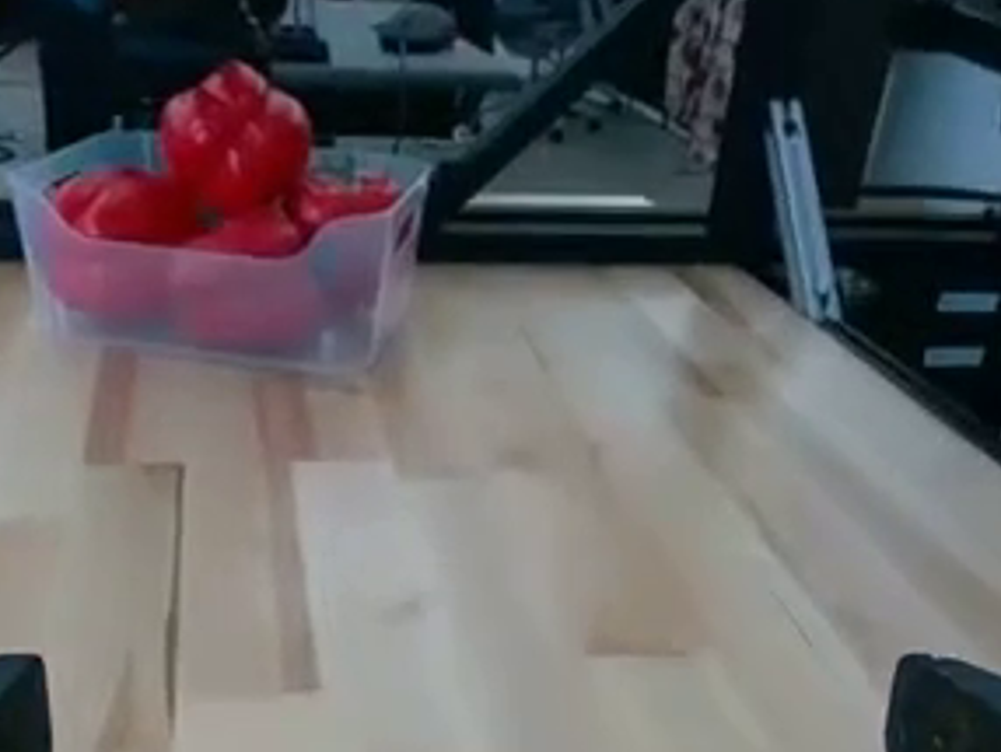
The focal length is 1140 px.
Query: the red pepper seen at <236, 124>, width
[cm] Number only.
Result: 6.9
